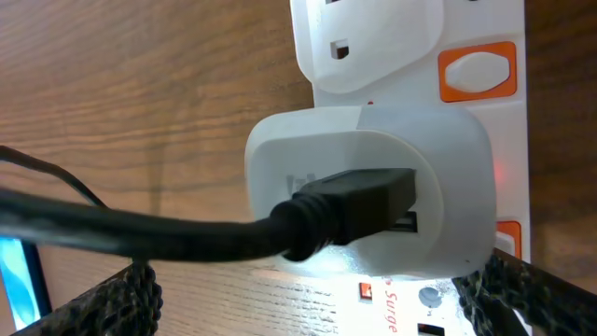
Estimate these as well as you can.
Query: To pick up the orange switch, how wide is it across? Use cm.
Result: roughly 1.5 centimetres
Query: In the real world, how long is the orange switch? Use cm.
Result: roughly 2.1 centimetres
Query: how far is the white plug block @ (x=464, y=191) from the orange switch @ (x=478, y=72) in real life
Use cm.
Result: roughly 4.3 centimetres
